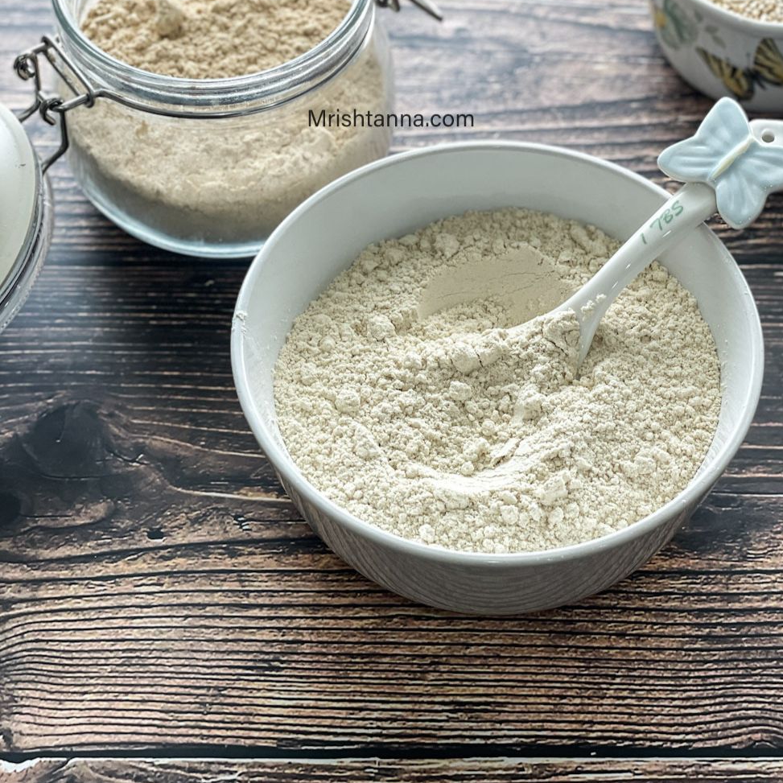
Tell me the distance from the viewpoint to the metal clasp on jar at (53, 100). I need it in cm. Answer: 57.7 centimeters
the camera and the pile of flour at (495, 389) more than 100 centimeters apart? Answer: Nope
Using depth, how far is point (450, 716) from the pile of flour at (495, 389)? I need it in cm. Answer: 9.1 centimeters
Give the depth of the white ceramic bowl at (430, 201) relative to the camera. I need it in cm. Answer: 58.8 centimeters
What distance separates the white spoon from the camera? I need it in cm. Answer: 54.8 centimeters
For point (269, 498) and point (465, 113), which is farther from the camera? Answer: Point (465, 113)
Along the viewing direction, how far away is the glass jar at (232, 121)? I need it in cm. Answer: 57.7 centimeters
